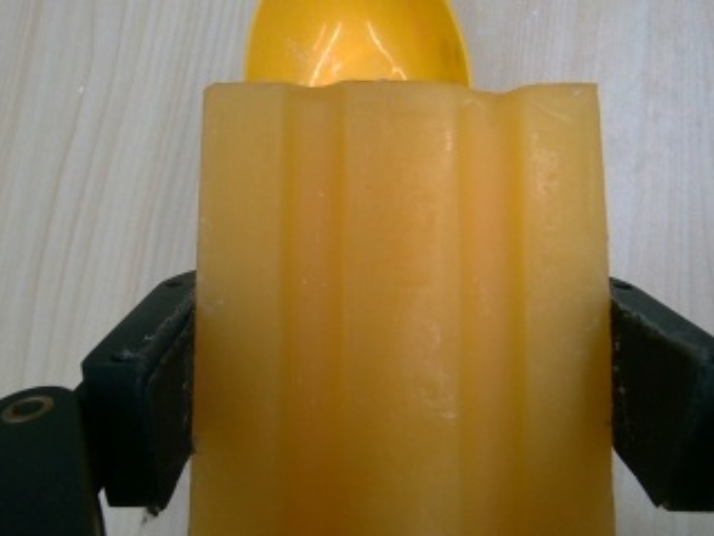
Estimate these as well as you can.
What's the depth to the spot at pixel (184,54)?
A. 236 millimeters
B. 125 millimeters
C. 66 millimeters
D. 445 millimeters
A
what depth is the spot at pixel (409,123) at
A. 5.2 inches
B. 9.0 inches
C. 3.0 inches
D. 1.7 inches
C
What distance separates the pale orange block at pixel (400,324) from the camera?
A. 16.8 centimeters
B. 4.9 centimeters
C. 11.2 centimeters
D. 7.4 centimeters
D
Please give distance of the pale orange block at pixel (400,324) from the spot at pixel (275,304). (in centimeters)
2.0 centimeters.
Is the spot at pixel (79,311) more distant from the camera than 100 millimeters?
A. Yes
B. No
A
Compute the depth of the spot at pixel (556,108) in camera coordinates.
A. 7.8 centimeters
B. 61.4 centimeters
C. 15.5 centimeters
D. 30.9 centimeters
A
